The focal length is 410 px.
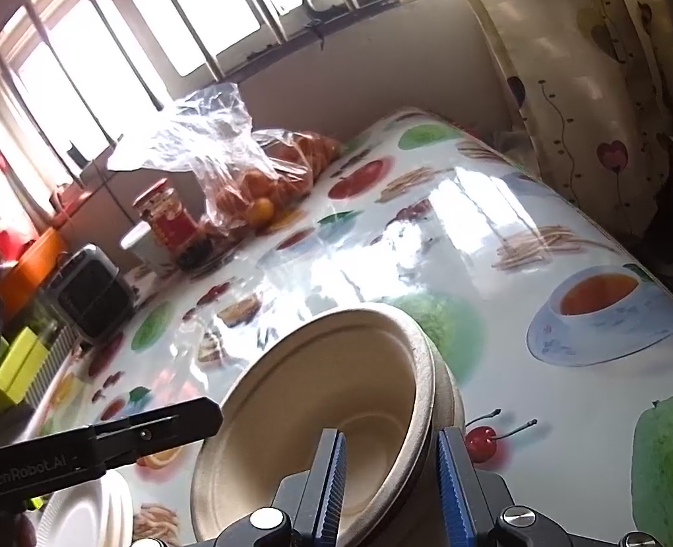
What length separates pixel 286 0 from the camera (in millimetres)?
698

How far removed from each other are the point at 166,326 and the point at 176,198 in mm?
198

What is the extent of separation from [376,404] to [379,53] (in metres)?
0.684

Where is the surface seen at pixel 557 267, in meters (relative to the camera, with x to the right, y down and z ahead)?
(0.133, -0.007, 0.221)

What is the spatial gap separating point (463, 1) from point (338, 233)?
56.1 cm

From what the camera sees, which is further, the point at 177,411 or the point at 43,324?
the point at 43,324

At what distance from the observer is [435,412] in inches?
4.85

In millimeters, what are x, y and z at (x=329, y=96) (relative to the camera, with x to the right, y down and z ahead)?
(-20, -333, 712)

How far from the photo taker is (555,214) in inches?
10.37

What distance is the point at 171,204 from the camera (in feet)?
1.811

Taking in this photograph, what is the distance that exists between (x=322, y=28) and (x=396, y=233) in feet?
1.738

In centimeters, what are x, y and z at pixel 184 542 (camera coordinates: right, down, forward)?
(-10.5, 16.6, 20.6)

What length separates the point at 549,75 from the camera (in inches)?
16.44

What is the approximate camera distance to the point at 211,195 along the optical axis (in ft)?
1.917

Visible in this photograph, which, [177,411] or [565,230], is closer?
[177,411]

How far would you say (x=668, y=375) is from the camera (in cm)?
13.5

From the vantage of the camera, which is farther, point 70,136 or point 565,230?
point 70,136

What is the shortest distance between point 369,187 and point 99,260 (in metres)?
0.423

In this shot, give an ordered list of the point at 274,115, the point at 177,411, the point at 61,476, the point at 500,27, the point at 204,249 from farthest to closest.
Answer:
the point at 274,115 → the point at 204,249 → the point at 500,27 → the point at 177,411 → the point at 61,476

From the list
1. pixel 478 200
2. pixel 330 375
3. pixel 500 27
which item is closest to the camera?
pixel 330 375

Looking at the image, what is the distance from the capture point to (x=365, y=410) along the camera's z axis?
0.188 metres

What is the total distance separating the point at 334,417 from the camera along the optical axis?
19.7 centimetres

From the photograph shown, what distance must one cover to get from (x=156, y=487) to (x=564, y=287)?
0.318m
